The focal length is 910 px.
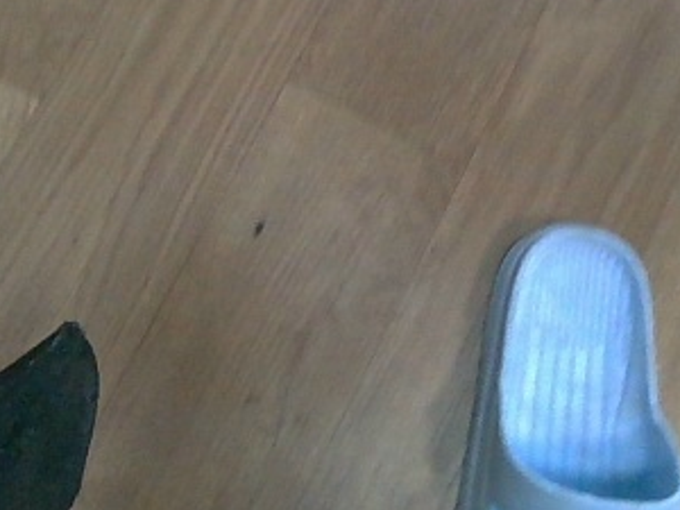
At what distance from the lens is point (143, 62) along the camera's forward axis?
513mm

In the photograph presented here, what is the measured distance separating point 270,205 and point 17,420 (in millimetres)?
419

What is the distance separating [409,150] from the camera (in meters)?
0.510

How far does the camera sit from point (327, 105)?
0.513 metres

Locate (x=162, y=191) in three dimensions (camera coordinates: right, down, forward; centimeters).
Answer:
(-9.7, -3.6, 50.1)

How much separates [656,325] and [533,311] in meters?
0.073

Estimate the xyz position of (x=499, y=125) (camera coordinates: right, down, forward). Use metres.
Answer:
(0.092, -0.075, 0.514)

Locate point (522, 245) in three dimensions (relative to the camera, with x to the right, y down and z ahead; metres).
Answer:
(0.100, -0.006, 0.493)

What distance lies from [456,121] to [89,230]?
21.3cm

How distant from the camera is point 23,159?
501mm

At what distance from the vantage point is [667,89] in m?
0.520

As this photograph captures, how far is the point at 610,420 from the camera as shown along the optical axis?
0.470 m

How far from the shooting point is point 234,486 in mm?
478

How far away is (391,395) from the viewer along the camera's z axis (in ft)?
1.602

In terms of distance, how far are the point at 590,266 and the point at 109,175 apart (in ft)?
0.876

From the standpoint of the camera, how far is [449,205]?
50.6 centimetres

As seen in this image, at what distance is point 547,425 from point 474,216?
0.119m

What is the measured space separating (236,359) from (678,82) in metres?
0.301
